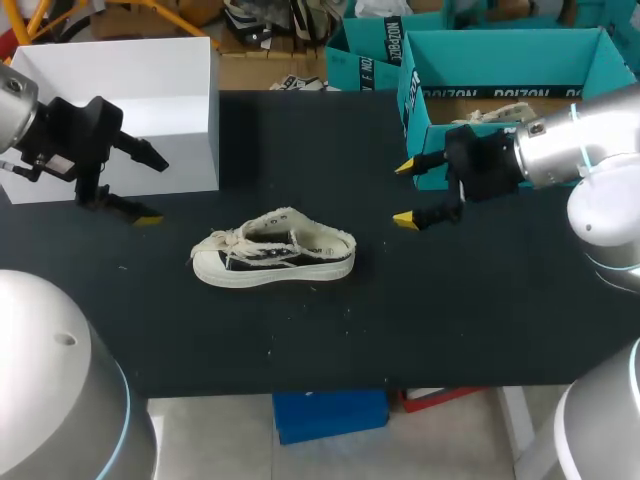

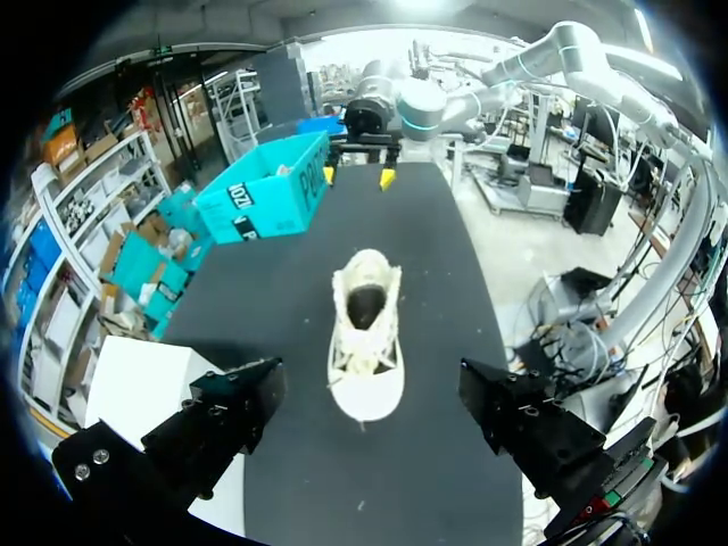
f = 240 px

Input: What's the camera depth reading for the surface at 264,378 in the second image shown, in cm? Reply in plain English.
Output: That's 8.1 centimetres.
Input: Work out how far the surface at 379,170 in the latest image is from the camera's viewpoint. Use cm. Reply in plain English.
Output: I'd say 76.6 centimetres.
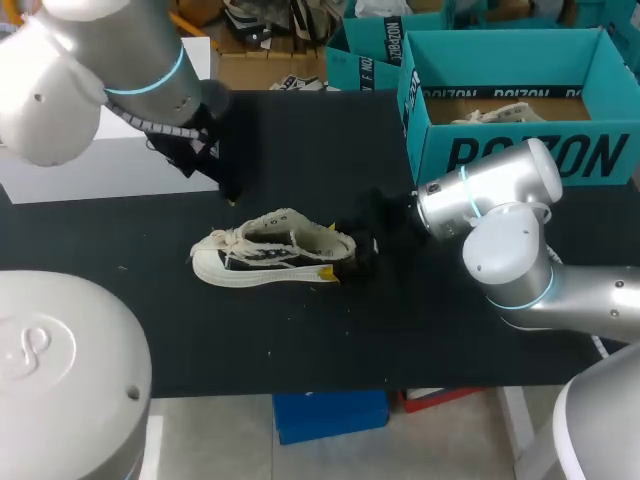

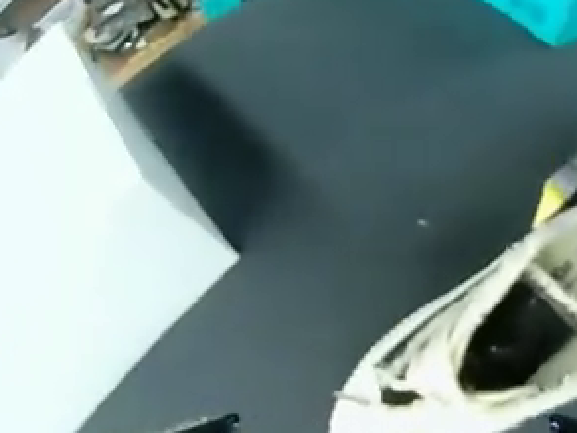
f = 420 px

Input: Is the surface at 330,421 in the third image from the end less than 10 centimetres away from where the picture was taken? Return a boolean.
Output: False
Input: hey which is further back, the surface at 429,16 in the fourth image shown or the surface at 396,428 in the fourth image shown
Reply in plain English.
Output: That would be the surface at 429,16 in the fourth image shown.
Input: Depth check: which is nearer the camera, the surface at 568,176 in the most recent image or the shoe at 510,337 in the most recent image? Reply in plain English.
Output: It's the shoe at 510,337 in the most recent image.
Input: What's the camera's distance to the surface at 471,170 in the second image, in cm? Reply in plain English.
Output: The depth is 226.4 centimetres.
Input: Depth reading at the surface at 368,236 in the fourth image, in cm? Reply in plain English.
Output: Looks like 31.7 centimetres.
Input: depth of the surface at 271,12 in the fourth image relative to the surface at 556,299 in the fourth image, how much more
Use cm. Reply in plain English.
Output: About 27.6 centimetres further away.
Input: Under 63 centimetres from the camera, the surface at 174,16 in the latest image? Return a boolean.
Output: False
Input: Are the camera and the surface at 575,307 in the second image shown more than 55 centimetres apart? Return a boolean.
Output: True
